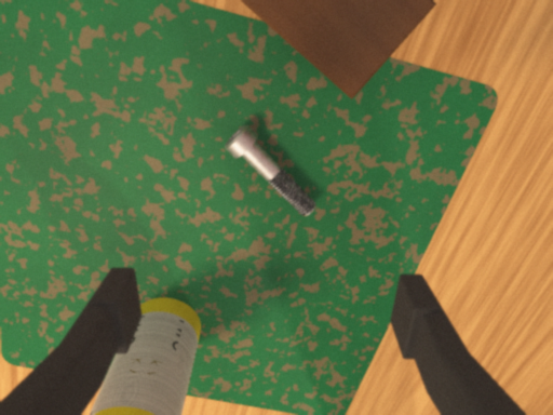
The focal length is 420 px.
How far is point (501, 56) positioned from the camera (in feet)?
0.749

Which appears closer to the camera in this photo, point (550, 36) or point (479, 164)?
point (550, 36)

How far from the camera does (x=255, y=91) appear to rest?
236 mm

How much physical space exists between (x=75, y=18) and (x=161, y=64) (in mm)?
48

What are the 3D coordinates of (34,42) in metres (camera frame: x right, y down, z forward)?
(-0.129, -0.088, 0.224)

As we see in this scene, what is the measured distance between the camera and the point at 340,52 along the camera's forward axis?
0.567 ft

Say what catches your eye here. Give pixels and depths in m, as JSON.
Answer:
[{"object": "block", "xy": [344, 32], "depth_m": 0.169}, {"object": "bolt", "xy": [269, 169], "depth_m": 0.240}]

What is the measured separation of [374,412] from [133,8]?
34.6 cm

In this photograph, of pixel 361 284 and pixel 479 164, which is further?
pixel 361 284

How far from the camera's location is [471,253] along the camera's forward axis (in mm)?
284

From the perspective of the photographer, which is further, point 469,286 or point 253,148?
point 469,286

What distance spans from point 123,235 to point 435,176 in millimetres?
203

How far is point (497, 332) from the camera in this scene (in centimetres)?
31.6

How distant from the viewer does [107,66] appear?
0.229 meters

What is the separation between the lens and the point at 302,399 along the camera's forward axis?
347 mm

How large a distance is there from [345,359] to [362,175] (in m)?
0.154

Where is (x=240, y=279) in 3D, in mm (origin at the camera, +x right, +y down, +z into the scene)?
(-25, 50, 293)

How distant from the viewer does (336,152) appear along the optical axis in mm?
252
